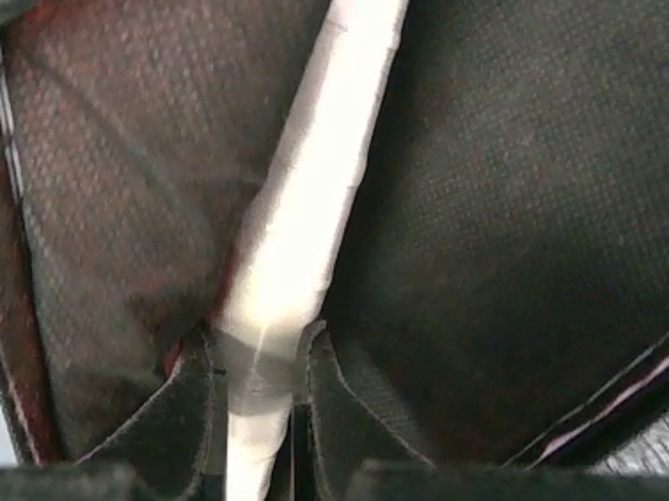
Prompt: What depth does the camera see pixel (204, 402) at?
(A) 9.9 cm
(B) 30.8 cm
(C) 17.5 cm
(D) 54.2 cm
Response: (A)

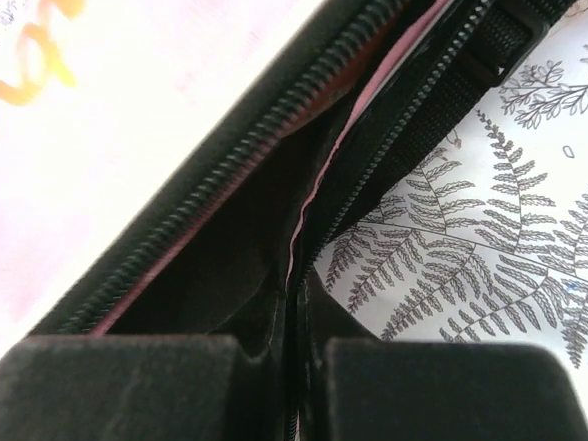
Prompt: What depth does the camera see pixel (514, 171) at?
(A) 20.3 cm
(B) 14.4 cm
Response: (B)

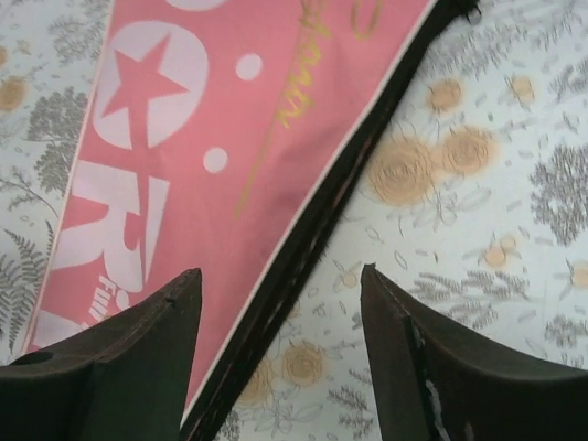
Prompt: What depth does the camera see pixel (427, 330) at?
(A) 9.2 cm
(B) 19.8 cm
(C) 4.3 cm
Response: (A)

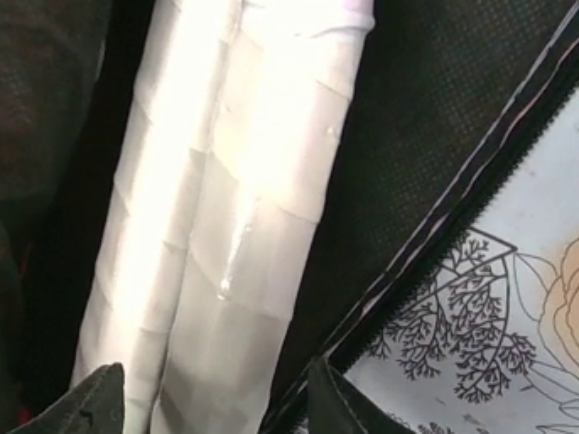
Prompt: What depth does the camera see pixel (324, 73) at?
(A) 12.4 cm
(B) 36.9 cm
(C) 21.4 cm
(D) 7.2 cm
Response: (A)

